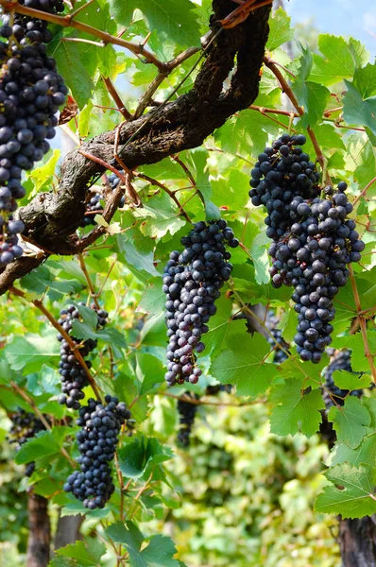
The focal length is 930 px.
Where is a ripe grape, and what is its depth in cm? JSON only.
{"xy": [195, 294], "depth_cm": 101.4}
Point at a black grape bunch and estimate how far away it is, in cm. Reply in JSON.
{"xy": [306, 238], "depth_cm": 95.8}
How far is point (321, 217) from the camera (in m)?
0.95
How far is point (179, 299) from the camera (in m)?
1.05
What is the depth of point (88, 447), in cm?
132.8
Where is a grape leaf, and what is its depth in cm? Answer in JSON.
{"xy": [245, 365], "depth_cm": 114.0}
